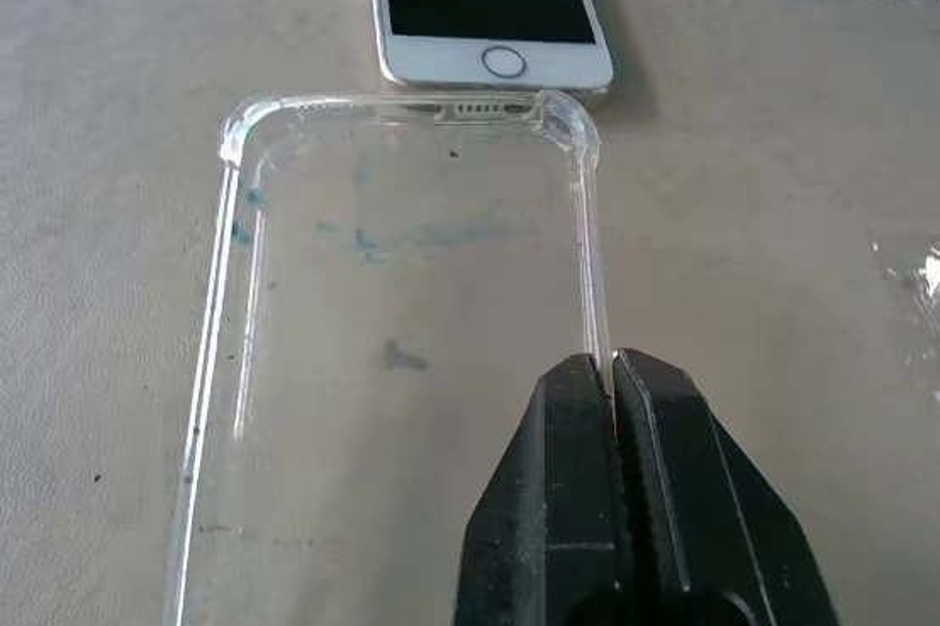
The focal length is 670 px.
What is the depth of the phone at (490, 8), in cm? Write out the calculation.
Real size ~ 5.7 cm
Endpoints: (375, 8), (593, 8)
Apparent size = 593 - 375 = 218 px
Distance from the camera = focal length * real size / apparent size = 670 * 5.7 / 218 = 17.5 cm
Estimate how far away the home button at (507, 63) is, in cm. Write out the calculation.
Real size ~ 1.0 cm
Endpoints: (484, 52), (522, 71)
Apparent size = sqrt((522 - 484)**2 + (71 - 52)**2) = 42 px
Distance from the camera = focal length * real size / apparent size = 670 * 1.0 / 42 = 16.0 cm
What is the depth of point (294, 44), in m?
0.16
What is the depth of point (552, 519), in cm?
6.2
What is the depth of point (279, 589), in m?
0.10
